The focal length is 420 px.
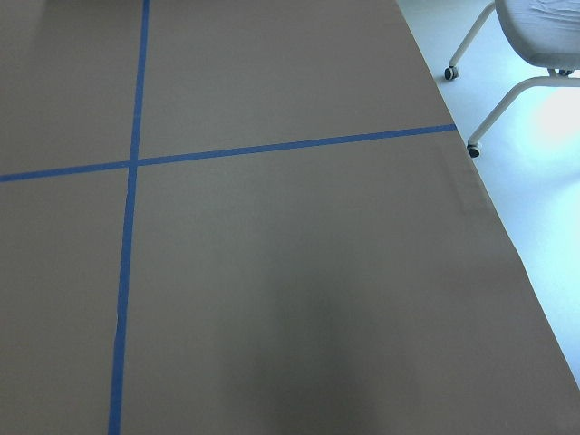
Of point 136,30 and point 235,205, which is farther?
point 136,30

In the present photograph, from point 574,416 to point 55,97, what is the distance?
679 mm

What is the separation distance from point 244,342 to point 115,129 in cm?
32.1

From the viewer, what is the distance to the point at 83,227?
1.483ft

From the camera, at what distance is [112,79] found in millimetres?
578

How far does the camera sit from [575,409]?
0.36 meters

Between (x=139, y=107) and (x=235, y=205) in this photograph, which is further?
(x=139, y=107)

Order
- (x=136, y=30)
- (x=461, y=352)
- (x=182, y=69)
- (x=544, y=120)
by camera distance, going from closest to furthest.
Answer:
(x=461, y=352) < (x=182, y=69) < (x=136, y=30) < (x=544, y=120)

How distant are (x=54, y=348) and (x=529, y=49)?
1424 millimetres

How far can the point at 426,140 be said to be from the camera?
1.699ft

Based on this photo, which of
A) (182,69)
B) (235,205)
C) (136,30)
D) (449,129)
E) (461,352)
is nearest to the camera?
(461,352)

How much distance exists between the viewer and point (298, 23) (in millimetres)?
647

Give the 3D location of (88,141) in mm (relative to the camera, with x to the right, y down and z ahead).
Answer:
(-250, -92, 517)

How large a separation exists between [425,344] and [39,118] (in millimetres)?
534

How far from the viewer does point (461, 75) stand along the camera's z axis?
1795mm

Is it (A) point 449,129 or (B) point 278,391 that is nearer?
(B) point 278,391

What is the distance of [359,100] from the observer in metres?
0.56

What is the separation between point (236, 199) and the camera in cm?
47.2

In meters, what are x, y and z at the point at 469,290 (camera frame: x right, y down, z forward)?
(0.178, 0.074, 0.414)

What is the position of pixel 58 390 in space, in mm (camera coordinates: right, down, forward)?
(-203, 153, 365)

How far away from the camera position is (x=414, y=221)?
1.496 ft

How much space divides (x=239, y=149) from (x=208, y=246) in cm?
13.5

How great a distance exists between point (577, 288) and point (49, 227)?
1444 mm
